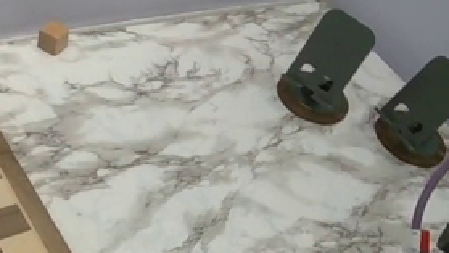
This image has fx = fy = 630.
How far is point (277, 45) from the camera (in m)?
0.848
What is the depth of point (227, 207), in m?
0.640
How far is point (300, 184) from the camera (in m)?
0.688
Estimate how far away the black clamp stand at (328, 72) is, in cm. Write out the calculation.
True size ≈ 12.8 cm
Edges: (299, 117), (361, 23)
Size in the image = √((361 − 299)² + (117 − 23)²) = 113 px
Distance = focal length × true size ÷ size in the image = 630 × 12.8 ÷ 113 = 71.4 cm
